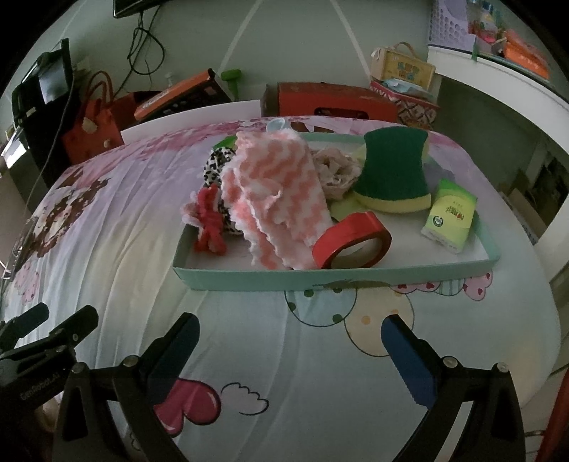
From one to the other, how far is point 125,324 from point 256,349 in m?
0.117

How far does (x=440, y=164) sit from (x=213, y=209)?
37.2 centimetres

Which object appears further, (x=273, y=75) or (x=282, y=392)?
(x=273, y=75)

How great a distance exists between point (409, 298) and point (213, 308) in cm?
15.6

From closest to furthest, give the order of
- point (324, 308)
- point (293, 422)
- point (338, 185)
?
point (293, 422), point (324, 308), point (338, 185)

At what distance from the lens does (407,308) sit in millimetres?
150

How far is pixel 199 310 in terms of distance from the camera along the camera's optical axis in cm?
15.4

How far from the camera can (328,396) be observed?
0.115m

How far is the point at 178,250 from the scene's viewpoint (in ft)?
0.504

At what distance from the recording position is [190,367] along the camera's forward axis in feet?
0.413

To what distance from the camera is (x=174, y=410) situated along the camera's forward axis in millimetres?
104

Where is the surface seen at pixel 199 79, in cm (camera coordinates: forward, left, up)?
(35.7, 20.5, 39.8)

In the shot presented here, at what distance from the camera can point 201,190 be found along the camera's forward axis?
165 millimetres

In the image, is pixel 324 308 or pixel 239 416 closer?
pixel 239 416

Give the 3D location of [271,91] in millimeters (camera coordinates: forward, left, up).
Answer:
(635, 61, 575)

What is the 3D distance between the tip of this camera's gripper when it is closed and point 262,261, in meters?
0.047

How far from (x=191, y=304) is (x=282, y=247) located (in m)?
0.084

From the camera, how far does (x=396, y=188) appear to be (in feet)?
0.578

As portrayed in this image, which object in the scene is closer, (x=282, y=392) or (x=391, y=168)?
(x=282, y=392)

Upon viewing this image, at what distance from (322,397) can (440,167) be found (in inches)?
10.78

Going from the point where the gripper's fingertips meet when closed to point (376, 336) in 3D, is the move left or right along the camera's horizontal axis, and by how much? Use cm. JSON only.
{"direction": "right", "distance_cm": 6.1}

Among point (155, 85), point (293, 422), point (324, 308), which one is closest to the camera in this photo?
point (293, 422)

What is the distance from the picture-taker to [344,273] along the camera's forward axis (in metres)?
0.143

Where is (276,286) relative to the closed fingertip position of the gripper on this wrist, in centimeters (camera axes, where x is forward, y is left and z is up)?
(2.9, 0.9, 1.1)

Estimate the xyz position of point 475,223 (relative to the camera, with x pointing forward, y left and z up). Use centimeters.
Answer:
(17.9, -21.1, 3.1)

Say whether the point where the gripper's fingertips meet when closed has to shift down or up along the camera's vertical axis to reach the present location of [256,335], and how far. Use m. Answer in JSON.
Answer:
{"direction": "down", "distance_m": 0.022}

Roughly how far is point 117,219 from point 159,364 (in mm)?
253
